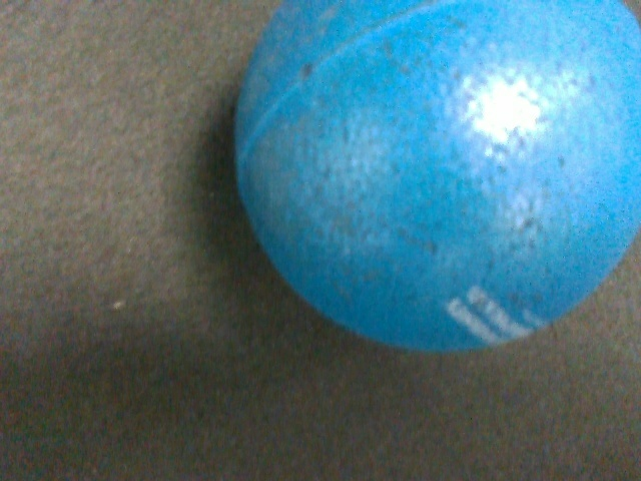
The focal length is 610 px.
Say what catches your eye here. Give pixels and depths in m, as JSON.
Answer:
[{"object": "ball", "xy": [441, 170], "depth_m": 0.066}]

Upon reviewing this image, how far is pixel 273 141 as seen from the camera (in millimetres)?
76

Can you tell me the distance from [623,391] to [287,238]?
0.280 feet

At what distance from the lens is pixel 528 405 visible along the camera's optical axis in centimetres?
12.5

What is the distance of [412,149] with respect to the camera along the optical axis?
66mm

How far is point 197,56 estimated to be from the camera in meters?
0.126

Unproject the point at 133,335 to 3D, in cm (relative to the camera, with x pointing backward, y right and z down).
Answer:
(-12.6, -3.9, 1.9)

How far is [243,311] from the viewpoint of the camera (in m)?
0.125

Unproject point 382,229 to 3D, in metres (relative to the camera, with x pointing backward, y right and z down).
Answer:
(-0.070, 0.007, -0.001)

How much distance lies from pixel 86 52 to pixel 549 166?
10.0cm

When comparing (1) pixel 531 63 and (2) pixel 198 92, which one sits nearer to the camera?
(1) pixel 531 63

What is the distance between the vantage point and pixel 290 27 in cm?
7.7

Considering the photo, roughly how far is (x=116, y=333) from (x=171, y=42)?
0.061 meters

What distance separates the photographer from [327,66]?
0.071m

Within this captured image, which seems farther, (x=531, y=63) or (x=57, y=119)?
(x=57, y=119)

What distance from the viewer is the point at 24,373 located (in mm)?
126
